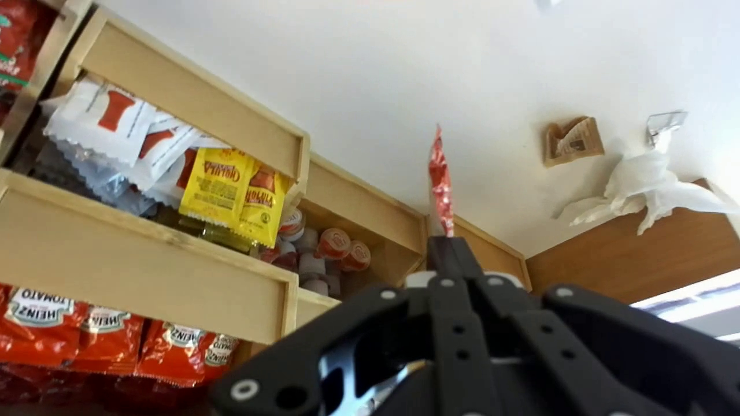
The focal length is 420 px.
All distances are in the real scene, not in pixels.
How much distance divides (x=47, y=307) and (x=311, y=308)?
5.92 inches

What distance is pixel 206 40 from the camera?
278mm

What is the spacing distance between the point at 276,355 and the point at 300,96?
0.252 meters

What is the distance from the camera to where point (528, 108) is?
0.326m

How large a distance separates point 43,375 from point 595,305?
0.267m

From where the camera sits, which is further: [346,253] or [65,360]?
[346,253]

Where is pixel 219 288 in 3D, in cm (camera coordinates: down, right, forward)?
(4.4, -8.7, 24.1)

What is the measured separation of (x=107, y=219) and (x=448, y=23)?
8.87 inches

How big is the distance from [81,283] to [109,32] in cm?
15.7

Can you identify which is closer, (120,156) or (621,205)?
(120,156)

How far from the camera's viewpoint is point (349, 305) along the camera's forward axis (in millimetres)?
116

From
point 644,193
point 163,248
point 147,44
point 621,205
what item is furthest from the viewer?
point 621,205

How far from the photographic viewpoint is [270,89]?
311 mm

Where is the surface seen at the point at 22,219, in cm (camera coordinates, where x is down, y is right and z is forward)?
(0.4, -15.5, 18.8)

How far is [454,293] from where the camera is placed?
4.78 inches

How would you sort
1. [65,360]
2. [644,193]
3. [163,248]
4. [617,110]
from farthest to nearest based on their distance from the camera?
[644,193]
[617,110]
[163,248]
[65,360]

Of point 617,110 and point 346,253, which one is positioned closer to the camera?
point 617,110

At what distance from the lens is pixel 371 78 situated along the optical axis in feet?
0.994

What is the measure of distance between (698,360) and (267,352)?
96 millimetres

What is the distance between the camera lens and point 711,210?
0.347 metres

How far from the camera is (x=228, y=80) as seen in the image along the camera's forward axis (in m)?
0.304

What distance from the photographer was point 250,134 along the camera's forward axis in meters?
0.306

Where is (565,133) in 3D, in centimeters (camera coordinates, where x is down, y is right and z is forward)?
(-6.4, 15.7, 34.7)
